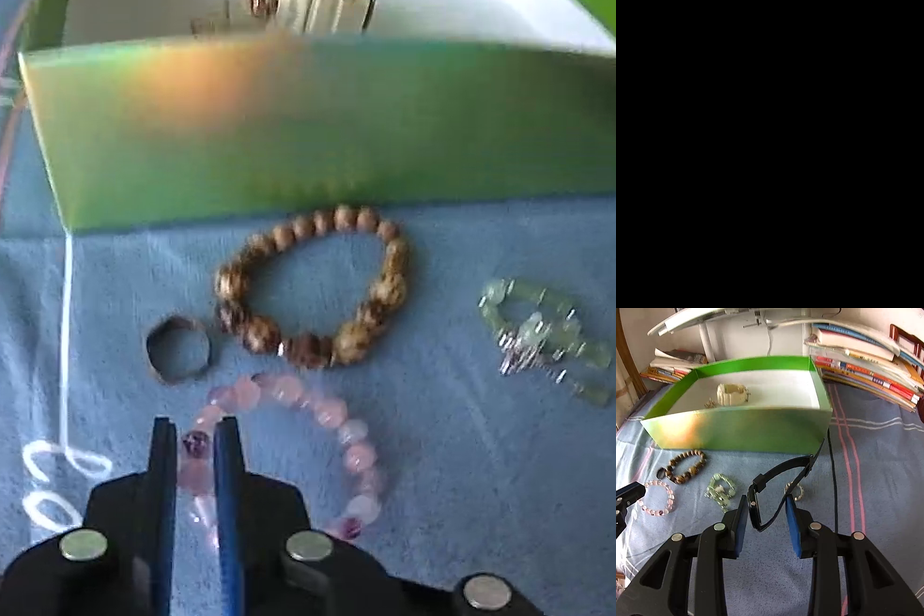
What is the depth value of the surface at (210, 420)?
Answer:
6.2 in
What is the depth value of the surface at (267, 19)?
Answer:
9.9 in
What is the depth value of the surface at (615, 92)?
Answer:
7.1 in
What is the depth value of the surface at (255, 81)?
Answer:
5.9 in
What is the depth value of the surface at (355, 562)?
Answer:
3.0 in
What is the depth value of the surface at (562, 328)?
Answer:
7.5 in
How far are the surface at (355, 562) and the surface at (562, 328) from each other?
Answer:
5.7 in
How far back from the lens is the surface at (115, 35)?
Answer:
9.9 in
